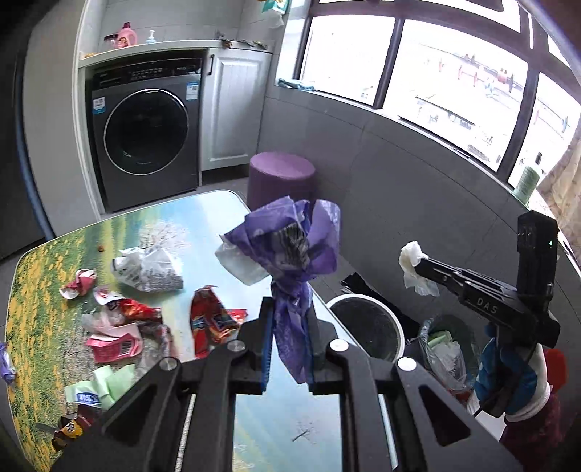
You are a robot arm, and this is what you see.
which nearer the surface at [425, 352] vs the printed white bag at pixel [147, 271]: the printed white bag at pixel [147, 271]
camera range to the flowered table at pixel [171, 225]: 38cm
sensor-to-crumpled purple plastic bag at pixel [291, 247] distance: 9cm
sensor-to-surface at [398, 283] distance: 87cm
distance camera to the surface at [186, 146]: 109cm
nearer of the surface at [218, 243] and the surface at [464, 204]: the surface at [218, 243]
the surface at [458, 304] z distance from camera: 64cm
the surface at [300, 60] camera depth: 103cm
